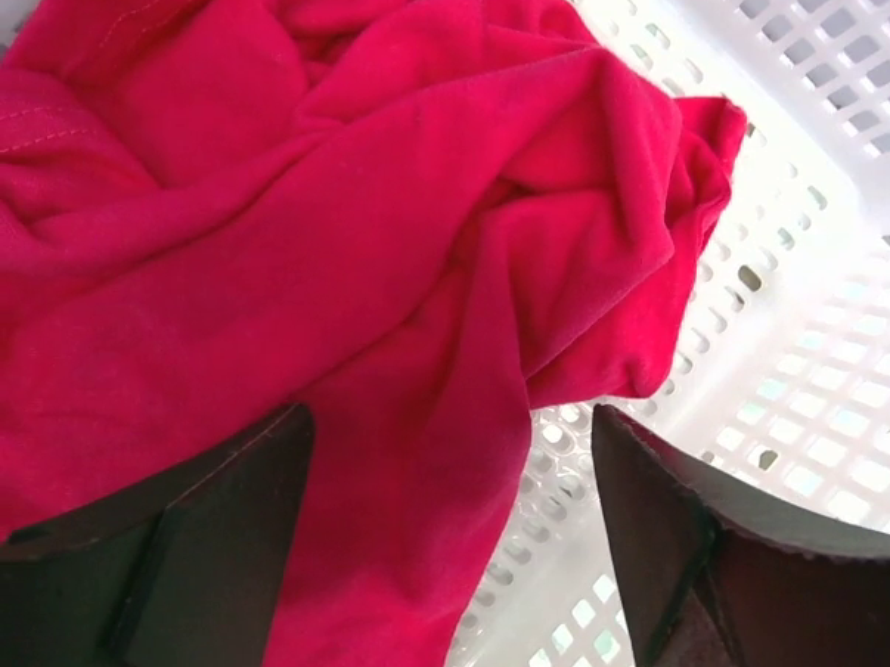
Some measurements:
**How far laterally do the gripper fingers have to travel to be aligned with the basket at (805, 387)?
A) right by 11.2 centimetres
B) left by 11.2 centimetres**
A

**After going 1.8 centimetres forward, am I still short of the crimson cloth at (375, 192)?
A) Yes
B) No**
A

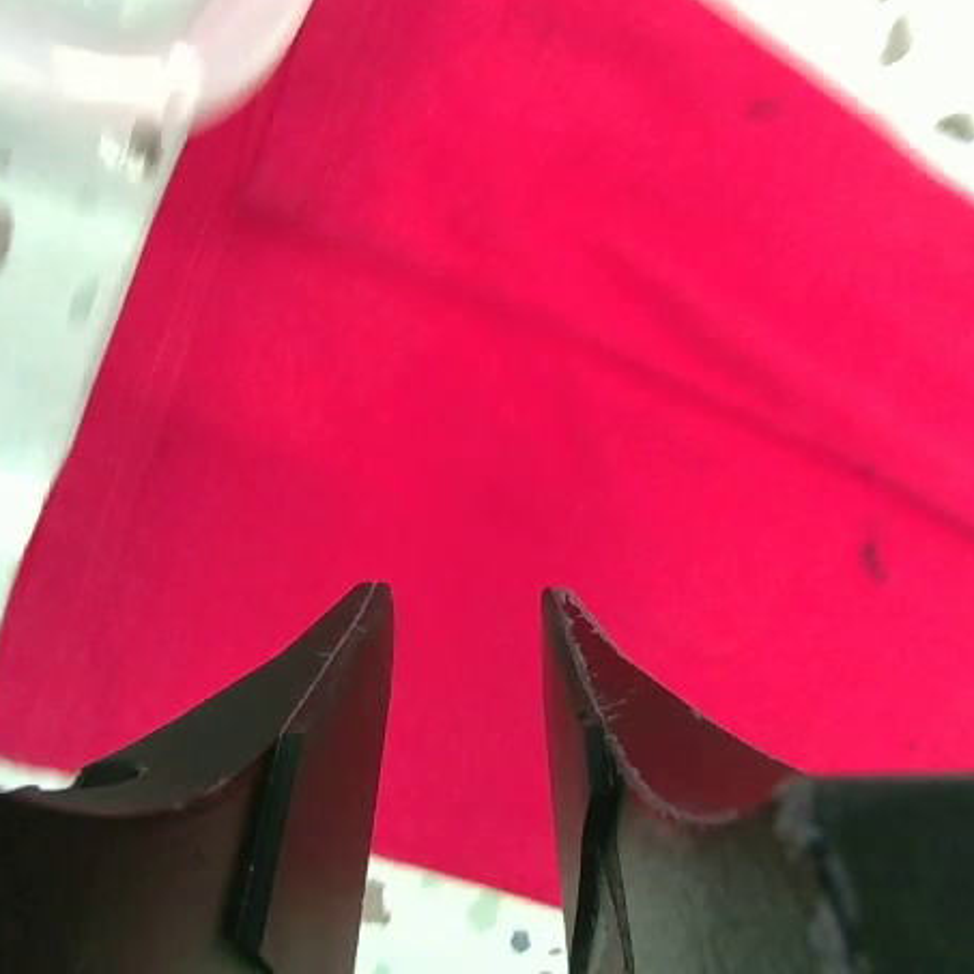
**How far laterally do the gripper fingers have to travel to be aligned with the crimson cloth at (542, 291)? Measure in cm.**
Right by 2.0 centimetres

**After going 6.2 centimetres forward, am I still short of the crimson cloth?
A) Yes
B) No**
A

